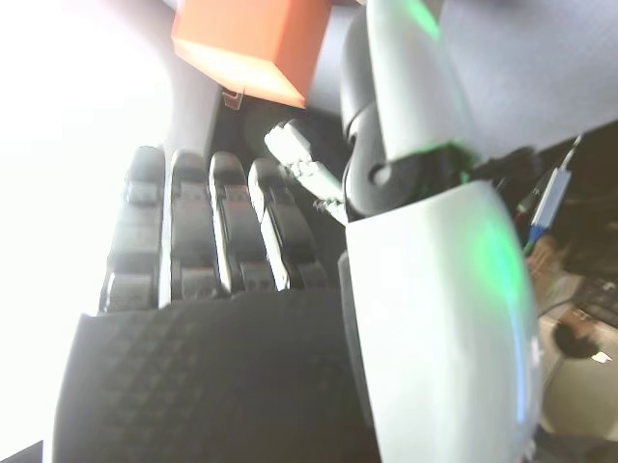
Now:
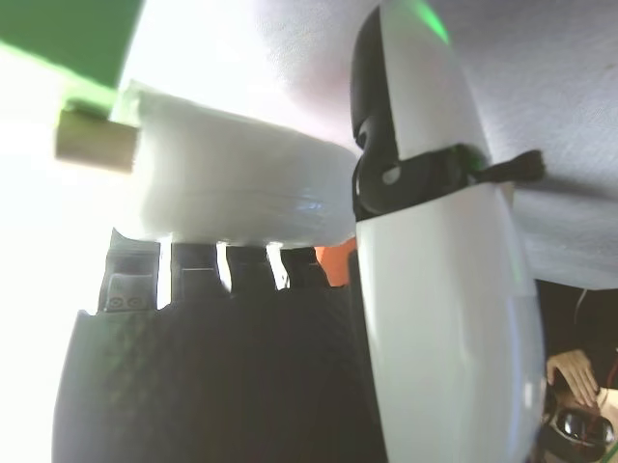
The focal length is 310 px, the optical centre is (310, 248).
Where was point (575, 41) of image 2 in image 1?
out of view
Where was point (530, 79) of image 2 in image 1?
out of view
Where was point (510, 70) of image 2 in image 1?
out of view
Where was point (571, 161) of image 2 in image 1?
out of view
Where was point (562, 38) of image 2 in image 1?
out of view
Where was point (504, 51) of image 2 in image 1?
out of view
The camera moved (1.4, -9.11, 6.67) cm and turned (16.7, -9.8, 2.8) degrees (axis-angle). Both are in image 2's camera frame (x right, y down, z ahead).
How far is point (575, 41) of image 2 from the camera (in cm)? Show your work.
Same point in image 1: out of view, so can't triangulate
Estimated depth ≈ 8.8 cm
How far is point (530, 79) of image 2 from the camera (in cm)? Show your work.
Same point in image 1: out of view, so can't triangulate
Estimated depth ≈ 10.8 cm
